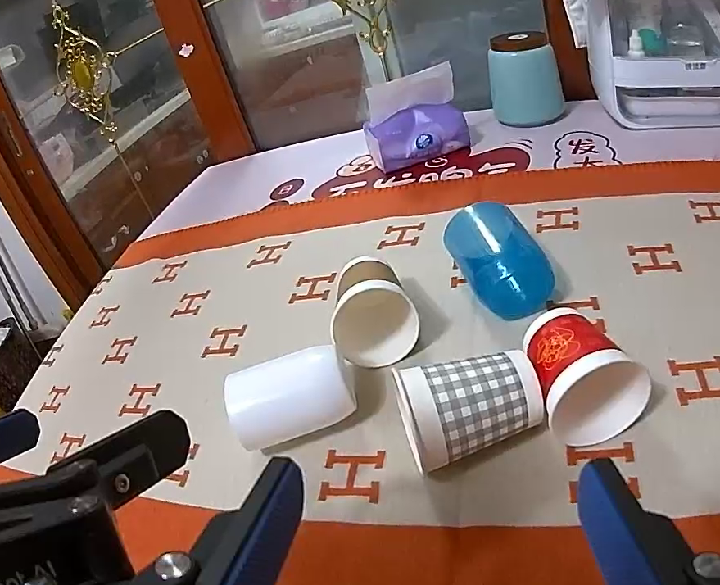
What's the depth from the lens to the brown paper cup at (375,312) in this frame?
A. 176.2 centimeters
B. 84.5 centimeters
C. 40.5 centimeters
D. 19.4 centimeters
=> C
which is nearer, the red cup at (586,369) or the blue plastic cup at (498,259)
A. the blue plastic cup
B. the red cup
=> B
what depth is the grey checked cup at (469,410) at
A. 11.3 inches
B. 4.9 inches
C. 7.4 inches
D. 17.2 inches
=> A
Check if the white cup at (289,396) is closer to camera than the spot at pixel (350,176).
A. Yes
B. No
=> A
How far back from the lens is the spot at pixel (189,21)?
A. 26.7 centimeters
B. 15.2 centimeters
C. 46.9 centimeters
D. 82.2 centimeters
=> D
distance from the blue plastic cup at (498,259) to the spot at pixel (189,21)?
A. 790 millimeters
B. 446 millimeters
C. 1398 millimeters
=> A
